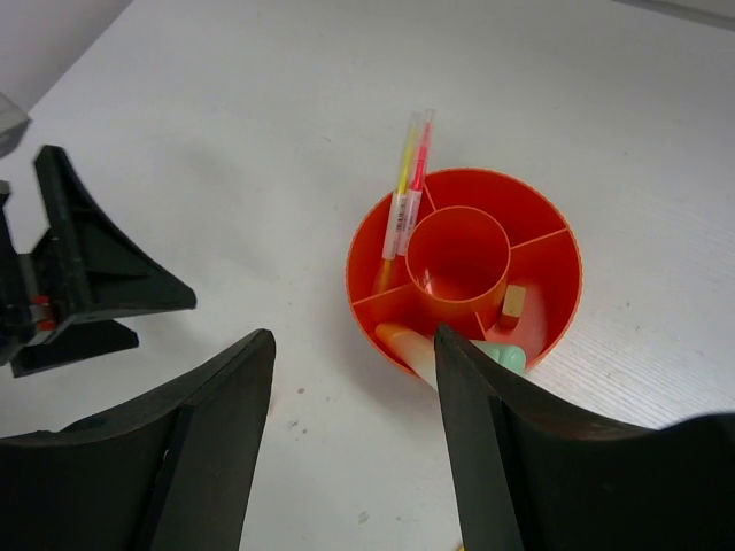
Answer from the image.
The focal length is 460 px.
The tiny tan block seen at (512,304) lies at roughly 30.8 cm from the camera.
Out of the spot at pixel (659,78) and the thin yellow pencil seen at (402,184), the one further from the camera is the spot at pixel (659,78).
Along the depth axis, the spot at pixel (682,163) lies beyond the spot at pixel (59,263) by 14.6 cm.
